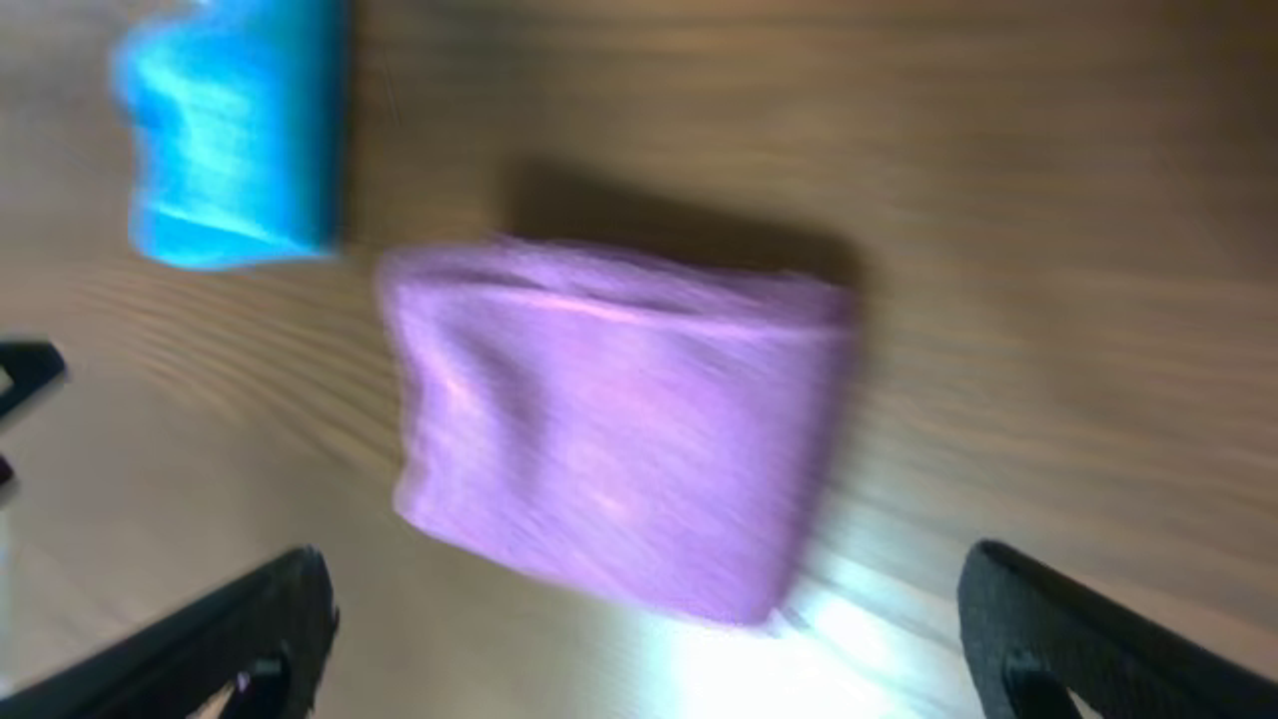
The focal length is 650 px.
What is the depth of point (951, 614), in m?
0.18
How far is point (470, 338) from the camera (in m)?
0.22
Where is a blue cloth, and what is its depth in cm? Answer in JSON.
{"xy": [228, 70], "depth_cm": 31.8}
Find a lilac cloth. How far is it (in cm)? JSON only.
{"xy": [624, 398], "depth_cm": 19.7}
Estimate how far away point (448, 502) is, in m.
0.23
